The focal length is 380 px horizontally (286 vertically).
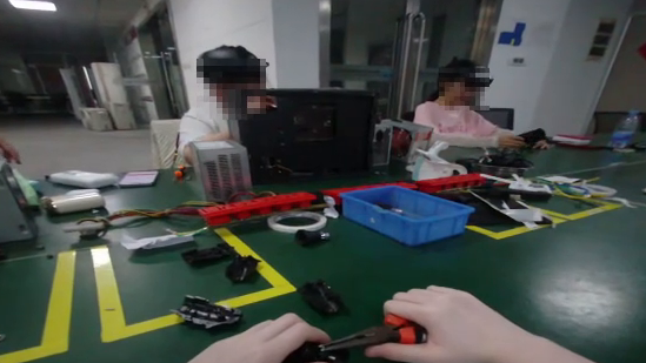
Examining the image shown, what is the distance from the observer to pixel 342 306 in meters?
0.38

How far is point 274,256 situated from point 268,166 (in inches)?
22.73

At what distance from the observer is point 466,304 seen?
0.978ft

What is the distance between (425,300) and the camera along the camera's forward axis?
0.30m

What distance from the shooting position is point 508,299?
1178 mm

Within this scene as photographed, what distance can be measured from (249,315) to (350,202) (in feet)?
1.18

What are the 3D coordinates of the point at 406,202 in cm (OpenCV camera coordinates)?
(15.8, 5.6, 71.3)

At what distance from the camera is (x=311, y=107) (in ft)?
3.21

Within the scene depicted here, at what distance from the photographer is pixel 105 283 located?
0.45m

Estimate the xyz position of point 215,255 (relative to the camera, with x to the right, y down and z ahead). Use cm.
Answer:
(-15.2, 13.8, 51.8)

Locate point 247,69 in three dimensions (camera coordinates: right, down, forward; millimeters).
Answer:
(-230, -445, 1282)

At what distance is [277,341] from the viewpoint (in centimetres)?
26.0

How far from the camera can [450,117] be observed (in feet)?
6.48

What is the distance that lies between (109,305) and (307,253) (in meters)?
0.26

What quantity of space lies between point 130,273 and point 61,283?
0.08m

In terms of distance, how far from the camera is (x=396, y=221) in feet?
1.88

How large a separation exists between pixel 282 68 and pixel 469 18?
2.24 metres

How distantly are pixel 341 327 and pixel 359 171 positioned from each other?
0.79m
